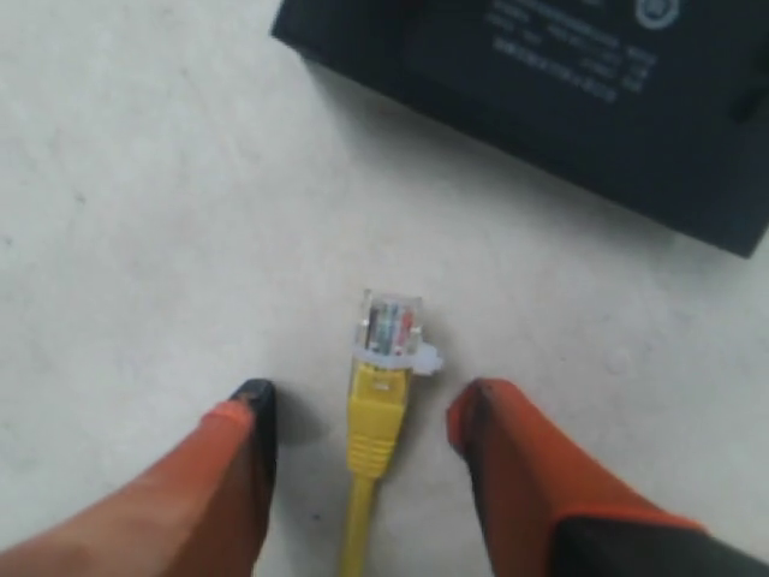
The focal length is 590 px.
Give the lateral move that would center the gripper on the black network box at <637, 99>. 3.9 cm to the right
In this picture, how far from the camera is the black network box at <637, 99>? 8.9 cm
